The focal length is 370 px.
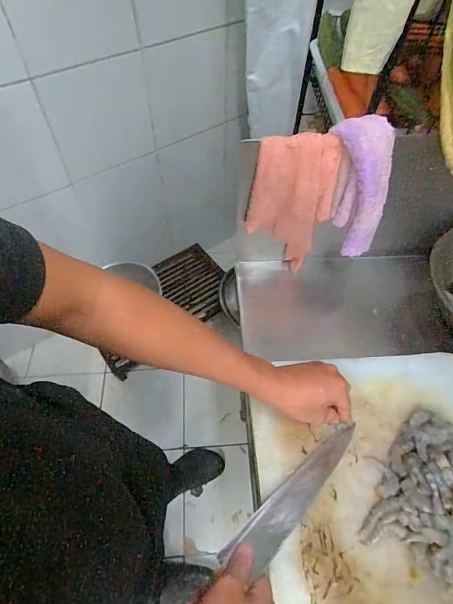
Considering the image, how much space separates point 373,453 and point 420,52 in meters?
0.625

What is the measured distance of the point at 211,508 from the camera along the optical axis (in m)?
1.173

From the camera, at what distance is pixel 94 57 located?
1.039m

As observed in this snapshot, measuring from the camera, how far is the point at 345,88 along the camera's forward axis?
82.7 cm

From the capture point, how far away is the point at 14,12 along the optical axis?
0.896 m

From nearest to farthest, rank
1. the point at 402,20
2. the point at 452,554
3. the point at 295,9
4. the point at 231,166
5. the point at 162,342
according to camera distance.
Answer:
the point at 162,342, the point at 452,554, the point at 402,20, the point at 295,9, the point at 231,166

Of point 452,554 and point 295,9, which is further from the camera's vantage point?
point 295,9

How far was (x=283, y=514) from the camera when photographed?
0.424 meters

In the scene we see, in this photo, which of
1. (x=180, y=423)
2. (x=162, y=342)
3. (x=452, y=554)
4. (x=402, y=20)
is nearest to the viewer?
(x=162, y=342)

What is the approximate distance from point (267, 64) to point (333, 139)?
0.784 m

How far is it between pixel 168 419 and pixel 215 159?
1042 millimetres

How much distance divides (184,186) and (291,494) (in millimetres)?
1428

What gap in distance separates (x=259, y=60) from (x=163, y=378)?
3.707 feet

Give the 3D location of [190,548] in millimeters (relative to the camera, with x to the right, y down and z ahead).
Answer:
(-109, 750, 1108)

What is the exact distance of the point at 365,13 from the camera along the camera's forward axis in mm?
509

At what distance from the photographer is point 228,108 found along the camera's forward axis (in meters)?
1.306

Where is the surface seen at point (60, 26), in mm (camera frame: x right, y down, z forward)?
(-435, -720, 955)

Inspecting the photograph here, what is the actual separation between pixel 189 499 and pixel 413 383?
0.922 metres

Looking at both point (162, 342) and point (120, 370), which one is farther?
point (120, 370)

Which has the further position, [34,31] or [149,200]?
[149,200]

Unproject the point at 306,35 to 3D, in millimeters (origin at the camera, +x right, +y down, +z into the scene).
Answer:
(225, -745, 1020)

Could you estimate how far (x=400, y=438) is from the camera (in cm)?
50.1

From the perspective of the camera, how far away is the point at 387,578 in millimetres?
417
